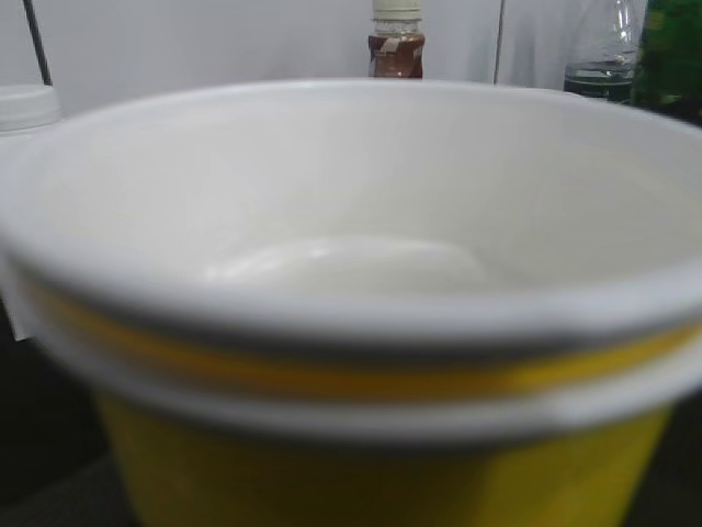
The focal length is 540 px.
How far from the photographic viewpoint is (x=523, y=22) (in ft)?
1.696

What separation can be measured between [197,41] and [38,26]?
0.092 meters

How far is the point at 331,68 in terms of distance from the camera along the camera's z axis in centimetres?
42.8

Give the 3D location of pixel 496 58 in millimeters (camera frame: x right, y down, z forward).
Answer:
(136, -174, 507)

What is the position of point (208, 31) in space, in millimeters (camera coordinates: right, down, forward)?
(-94, -142, 359)

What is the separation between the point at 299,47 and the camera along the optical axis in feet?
1.327

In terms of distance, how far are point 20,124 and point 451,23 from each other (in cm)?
34.6

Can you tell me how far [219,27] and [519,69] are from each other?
301 millimetres

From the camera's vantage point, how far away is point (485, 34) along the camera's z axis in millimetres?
492

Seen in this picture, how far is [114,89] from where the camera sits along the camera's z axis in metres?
0.338

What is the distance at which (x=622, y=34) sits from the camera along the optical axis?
448mm

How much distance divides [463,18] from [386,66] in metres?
0.160

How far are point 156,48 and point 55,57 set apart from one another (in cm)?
5.9

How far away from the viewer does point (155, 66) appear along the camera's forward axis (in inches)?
13.68

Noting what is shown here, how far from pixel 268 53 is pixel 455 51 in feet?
0.580

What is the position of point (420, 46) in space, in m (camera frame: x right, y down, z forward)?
(0.046, -0.131, 0.356)

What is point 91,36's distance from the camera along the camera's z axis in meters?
0.320

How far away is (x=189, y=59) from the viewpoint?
359mm
